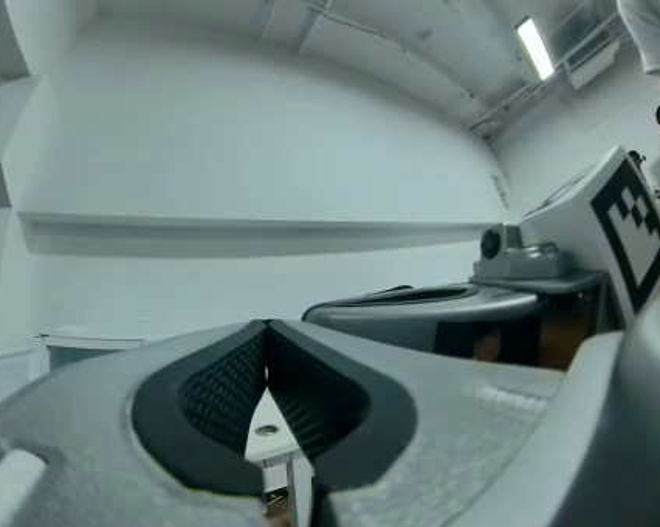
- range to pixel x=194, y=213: 0.87 m
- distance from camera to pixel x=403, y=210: 1.68 m
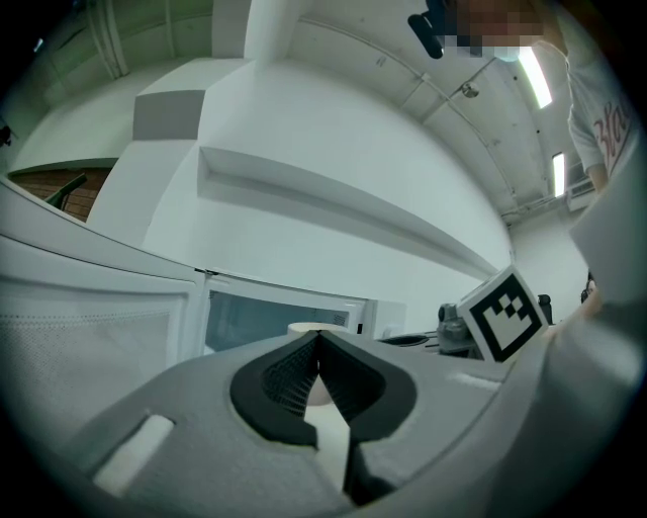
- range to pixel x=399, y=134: 0.98 m
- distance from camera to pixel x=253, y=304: 0.49 m
